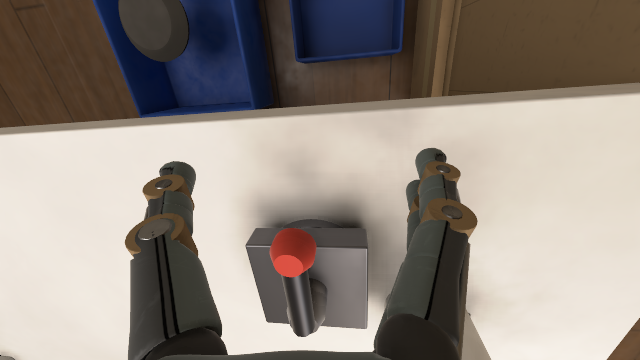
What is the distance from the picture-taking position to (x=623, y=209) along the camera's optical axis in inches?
6.14

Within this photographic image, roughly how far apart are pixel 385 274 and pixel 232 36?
3.000ft

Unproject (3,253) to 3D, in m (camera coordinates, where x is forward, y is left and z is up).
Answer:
(0.263, 0.371, -0.086)

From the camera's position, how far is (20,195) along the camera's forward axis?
21.9 centimetres

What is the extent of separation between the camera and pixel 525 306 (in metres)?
0.20

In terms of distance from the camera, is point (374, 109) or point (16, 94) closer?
point (374, 109)

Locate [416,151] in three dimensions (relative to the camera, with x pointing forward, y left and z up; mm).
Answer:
(156, -67, 20)

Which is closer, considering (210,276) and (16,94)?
(210,276)

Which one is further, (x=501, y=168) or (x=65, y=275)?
(x=65, y=275)

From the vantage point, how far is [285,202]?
0.19m

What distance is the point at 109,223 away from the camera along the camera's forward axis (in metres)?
0.22

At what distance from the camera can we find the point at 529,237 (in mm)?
174

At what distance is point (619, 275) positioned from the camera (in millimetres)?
179

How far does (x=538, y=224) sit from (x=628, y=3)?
249mm

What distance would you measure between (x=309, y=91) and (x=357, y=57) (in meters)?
0.21

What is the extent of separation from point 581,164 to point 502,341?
0.19 meters

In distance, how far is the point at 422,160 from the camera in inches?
4.18

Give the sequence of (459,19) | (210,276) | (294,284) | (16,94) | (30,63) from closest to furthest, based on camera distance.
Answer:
(294,284) → (210,276) → (459,19) → (30,63) → (16,94)

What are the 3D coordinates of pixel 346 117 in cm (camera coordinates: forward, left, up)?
(15.2, -1.8, 4.2)

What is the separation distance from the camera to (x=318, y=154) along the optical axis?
16.5 cm

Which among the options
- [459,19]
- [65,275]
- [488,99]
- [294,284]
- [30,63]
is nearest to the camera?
[294,284]

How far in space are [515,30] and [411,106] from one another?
0.37 meters

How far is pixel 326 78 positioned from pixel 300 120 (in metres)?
0.75
